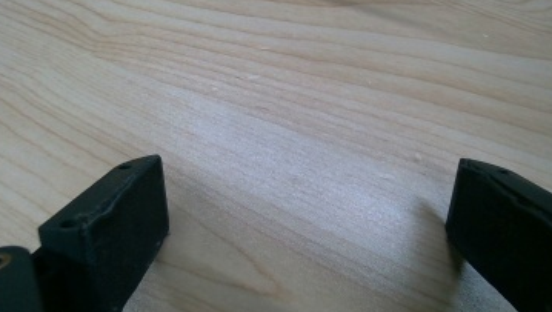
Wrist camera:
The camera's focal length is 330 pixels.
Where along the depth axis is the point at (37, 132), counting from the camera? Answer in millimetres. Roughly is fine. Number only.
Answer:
115
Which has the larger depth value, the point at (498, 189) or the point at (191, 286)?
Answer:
point at (191, 286)
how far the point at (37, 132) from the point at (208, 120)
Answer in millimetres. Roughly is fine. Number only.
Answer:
59
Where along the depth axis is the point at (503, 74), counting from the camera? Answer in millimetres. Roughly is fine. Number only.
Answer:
126
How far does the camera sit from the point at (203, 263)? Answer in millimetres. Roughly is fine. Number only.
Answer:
95
